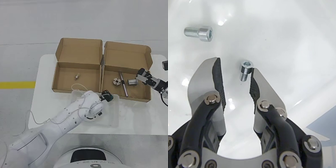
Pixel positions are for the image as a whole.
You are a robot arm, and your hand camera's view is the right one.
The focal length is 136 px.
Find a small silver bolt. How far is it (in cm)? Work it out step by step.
Location: (245, 70)
Edge pixels: (245, 81), (247, 60)
Size in the image = sqrt((247 - 245)**2 + (81 - 60)**2) = 21 px
True size ~ 2.2 cm
Depth = focal length * true size / size in the image = 136 * 2.2 / 21 = 14.2 cm
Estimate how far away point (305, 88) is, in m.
0.159
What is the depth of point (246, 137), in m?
0.202
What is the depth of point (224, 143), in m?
0.207
